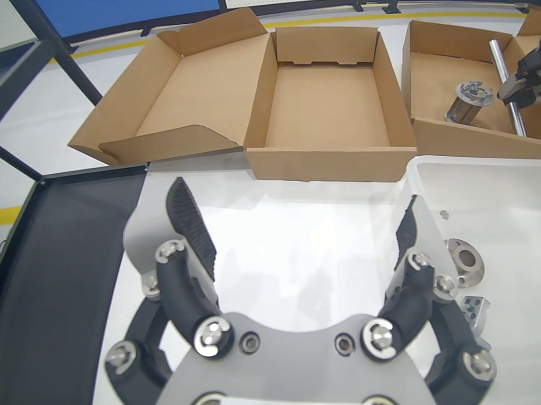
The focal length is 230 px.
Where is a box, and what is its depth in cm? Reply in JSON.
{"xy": [312, 103], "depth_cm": 41.3}
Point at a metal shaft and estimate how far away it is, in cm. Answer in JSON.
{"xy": [496, 51], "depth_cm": 34.1}
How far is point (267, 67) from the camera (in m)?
0.403
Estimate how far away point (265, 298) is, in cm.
25.3
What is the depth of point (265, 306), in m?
0.248
